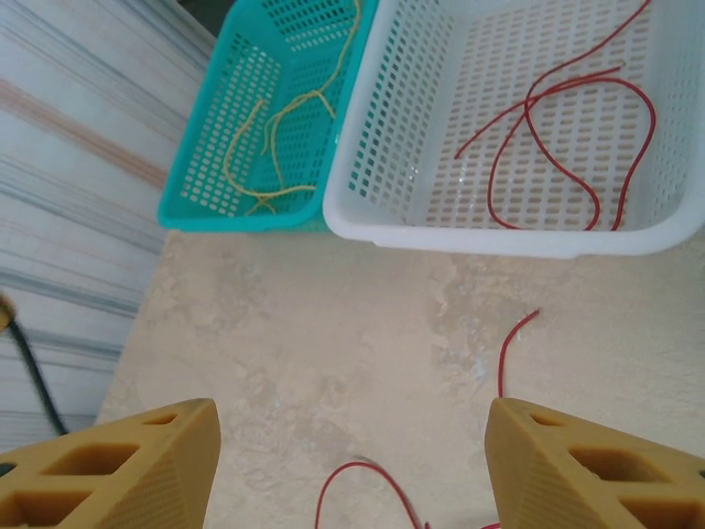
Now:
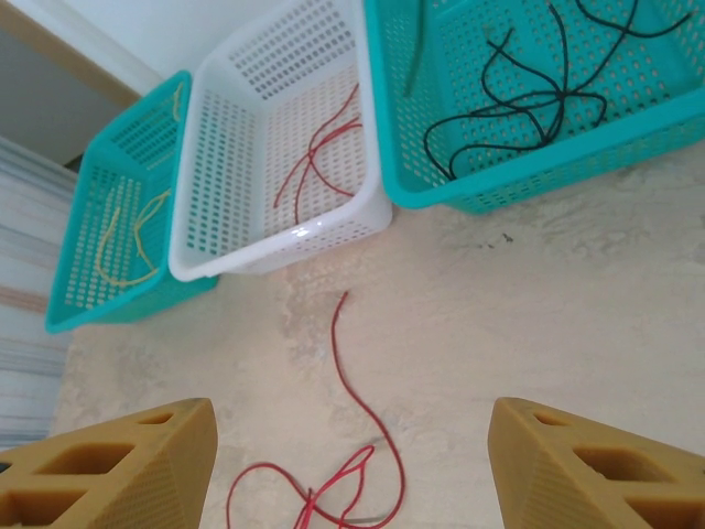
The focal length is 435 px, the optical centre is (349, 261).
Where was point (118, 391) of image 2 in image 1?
[215, 301]
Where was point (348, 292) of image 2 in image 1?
[539, 311]
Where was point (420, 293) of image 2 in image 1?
[653, 358]
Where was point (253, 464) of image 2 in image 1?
[361, 460]
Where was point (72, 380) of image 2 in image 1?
[167, 266]
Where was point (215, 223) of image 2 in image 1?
[382, 161]
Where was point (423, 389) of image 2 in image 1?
hidden
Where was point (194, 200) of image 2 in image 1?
[367, 125]
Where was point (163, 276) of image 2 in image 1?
[311, 216]
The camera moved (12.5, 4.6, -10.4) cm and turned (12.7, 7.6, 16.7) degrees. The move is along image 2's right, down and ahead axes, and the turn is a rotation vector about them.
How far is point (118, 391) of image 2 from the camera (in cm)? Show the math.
In image 1: (215, 301)
Lens distortion: small
Without the rotation = (215, 301) rotated by (-12.7, -7.6, -16.7) degrees = (174, 456)
Parallax in y = 456 - 391 = 65 px
Pixels from centre = 456 - 261 = 195 px
Depth = (focal length * move down - pixels from centre * move ahead) / parallax = (435 * 4.6 - 195 * (-10.4)) / 65 = (2001 - (-2028)) / 65 = 4029 / 65 = 62.0 cm
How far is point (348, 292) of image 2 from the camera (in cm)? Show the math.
In image 1: (539, 311)
Lens distortion: small
Without the rotation = (539, 311) rotated by (-12.7, -7.6, -16.7) degrees = (500, 357)
Parallax in x = 500 - 348 = 152 px
Pixels from centre = 500 - 349 = 151 px
Depth = (focal length * move right - pixels from centre * move ahead) / parallax = (435 * 12.5 - 151 * (-10.4)) / 152 = (5437.5 - (-1570.4)) / 152 = 7007.9 / 152 = 46.1 cm
